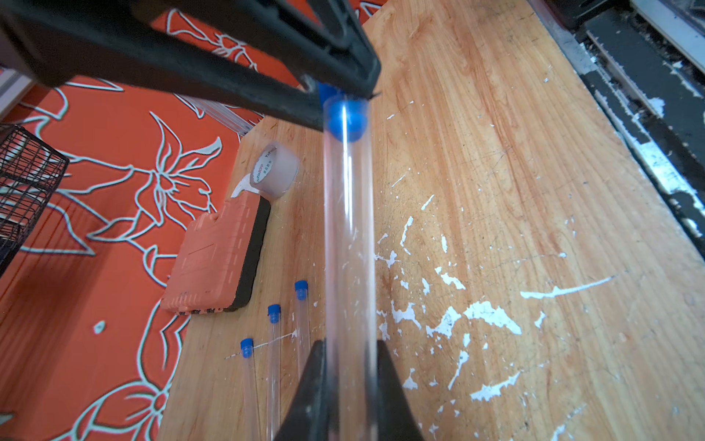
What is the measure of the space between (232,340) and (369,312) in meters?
0.41

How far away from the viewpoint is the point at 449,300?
209mm

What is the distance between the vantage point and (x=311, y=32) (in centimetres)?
7.2

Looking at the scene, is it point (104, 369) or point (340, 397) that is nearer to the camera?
point (340, 397)

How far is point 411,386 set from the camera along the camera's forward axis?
8.04 inches

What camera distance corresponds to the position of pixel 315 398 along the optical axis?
6.2cm

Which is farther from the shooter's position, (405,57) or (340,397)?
(405,57)

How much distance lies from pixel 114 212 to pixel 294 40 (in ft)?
2.18

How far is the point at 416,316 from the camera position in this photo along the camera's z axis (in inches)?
8.76

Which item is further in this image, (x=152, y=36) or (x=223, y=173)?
(x=223, y=173)

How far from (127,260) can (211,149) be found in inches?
13.64

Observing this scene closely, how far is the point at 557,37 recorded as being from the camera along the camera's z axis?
0.770ft

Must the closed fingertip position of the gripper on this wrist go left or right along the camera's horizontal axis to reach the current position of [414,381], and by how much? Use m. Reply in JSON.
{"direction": "right", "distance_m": 0.048}

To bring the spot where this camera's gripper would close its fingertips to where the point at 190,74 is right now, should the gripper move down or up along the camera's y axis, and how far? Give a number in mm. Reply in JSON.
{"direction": "up", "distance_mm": 86}

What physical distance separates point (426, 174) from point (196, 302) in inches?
16.03

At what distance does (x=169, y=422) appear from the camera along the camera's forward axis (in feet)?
1.39

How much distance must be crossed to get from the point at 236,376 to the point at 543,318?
1.262 ft

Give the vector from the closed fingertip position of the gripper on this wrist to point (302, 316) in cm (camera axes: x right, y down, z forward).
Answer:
(-6.9, 7.2, 21.8)

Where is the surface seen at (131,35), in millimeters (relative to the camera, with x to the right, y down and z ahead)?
(-55, -41, 60)

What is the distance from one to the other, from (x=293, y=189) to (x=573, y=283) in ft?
1.28

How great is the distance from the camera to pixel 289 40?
0.07m

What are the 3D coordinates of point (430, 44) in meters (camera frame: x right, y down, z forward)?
(0.104, -0.222, 0.348)

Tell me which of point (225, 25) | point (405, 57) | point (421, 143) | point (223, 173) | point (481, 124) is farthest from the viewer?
point (223, 173)

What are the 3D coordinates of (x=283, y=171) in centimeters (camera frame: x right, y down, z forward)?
(-13.4, -7.2, 44.9)

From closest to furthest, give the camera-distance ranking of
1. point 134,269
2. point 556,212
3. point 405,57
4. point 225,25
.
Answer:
point 225,25
point 556,212
point 405,57
point 134,269

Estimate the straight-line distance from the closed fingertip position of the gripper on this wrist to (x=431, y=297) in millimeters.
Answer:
143

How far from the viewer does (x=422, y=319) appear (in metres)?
0.22
